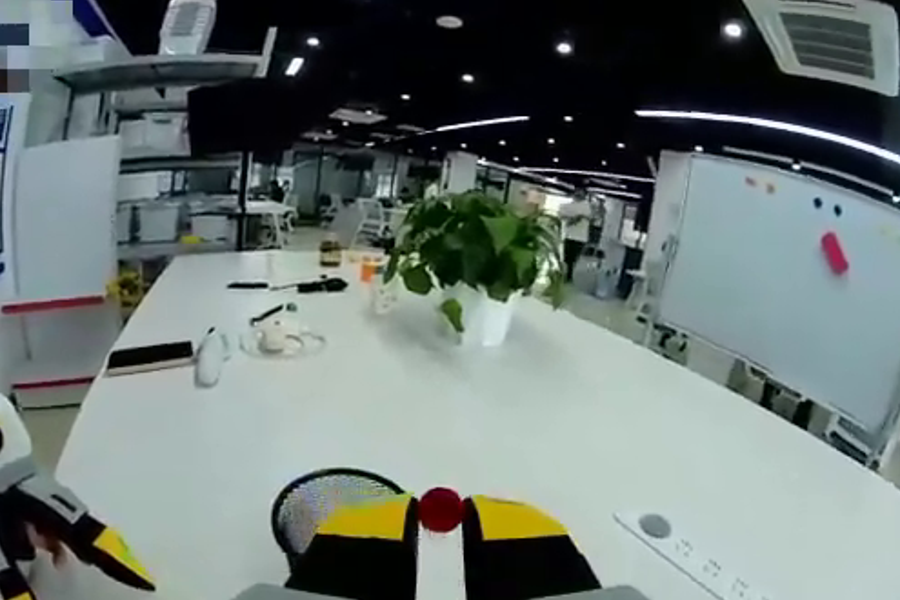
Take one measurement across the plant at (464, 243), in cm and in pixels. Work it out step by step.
Actual span ~ 31.4 cm
Endpoints: (401, 238), (558, 252)
Apparent span = sqrt((558 - 401)**2 + (252 - 238)**2) = 158 px
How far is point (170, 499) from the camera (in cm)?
28.2
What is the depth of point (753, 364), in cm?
83.9
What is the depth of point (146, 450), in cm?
33.4
